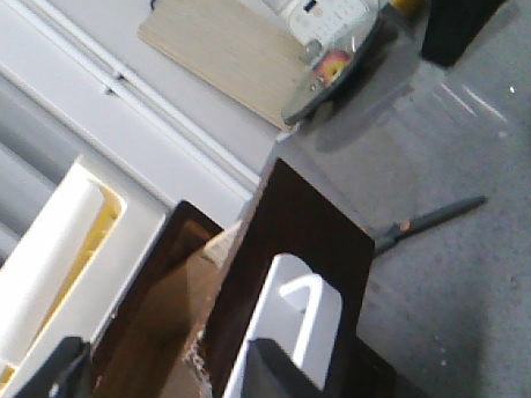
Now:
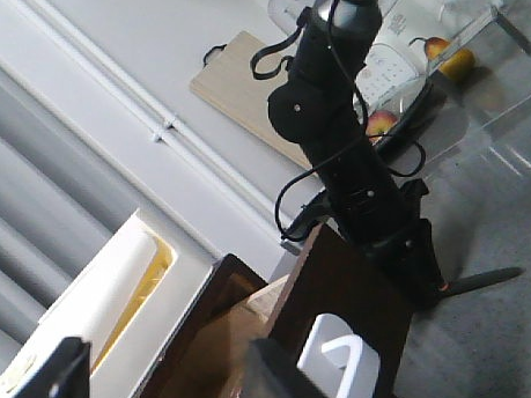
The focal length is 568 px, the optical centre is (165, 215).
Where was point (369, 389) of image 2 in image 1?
[334, 333]
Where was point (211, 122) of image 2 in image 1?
[162, 70]
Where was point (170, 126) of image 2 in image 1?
[120, 76]
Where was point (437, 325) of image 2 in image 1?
[398, 264]
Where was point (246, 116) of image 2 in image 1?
[197, 62]
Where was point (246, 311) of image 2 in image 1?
[203, 261]
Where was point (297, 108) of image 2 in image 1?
moved
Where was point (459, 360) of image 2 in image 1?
[420, 296]
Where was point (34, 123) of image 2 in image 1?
out of view
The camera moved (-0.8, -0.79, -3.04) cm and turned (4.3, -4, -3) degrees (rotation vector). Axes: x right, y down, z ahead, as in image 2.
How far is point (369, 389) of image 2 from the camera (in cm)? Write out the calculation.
Same point in image 1: (334, 333)
Lens distortion: small
Corrected for the turn = (334, 333) rotated by (-4.3, 4, 3) degrees = (374, 392)
Shift in x = 374 - 369 = 5 px, too small to triangulate
Depth by eye ≈ 25.5 cm
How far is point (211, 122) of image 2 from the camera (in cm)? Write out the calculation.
Same point in image 1: (162, 70)
Lens distortion: small
Corrected for the turn = (162, 70) rotated by (-4.3, 4, 3) degrees = (208, 115)
Shift in y = 115 - 122 = -7 px, too small to triangulate
Depth by eye ≈ 132.3 cm
